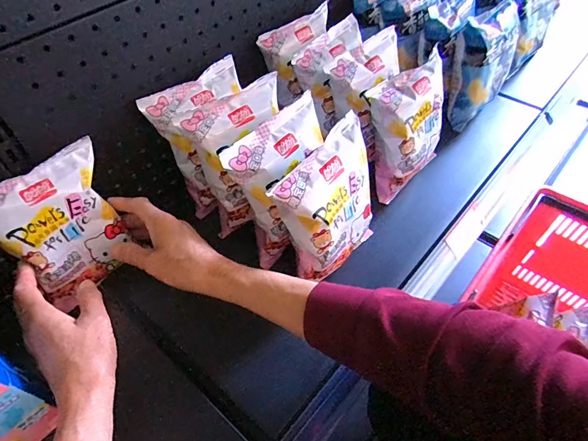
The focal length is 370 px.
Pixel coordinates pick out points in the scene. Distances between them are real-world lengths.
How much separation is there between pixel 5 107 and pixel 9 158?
5.1 centimetres

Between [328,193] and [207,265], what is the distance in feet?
0.457

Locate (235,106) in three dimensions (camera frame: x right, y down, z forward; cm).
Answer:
(-6.9, -13.0, 44.2)

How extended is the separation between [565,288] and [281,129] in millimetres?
773

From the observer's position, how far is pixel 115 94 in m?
0.417

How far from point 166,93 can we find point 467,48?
1.391 ft

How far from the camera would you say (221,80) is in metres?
0.488

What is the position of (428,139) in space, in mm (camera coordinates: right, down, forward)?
(179, -106, 522)

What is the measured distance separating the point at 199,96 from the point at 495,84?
0.453 m

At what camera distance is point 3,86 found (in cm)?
33.3

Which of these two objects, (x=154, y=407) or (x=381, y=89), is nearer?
(x=381, y=89)

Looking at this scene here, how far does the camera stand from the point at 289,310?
343 mm

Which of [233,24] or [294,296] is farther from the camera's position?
[233,24]

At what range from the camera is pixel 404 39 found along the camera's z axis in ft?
2.086

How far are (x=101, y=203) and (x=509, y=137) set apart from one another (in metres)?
0.658

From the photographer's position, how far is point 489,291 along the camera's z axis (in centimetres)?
90.7

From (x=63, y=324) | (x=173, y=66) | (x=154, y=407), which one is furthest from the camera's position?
(x=154, y=407)

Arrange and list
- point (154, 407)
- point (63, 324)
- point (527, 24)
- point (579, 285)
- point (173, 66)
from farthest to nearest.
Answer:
1. point (579, 285)
2. point (527, 24)
3. point (154, 407)
4. point (173, 66)
5. point (63, 324)

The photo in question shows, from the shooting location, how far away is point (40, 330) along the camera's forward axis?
0.310 meters

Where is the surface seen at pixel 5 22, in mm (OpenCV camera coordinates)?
(-237, -161, 312)

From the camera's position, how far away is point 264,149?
40.0cm

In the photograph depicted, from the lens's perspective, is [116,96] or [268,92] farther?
[268,92]

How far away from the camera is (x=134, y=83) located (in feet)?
1.410
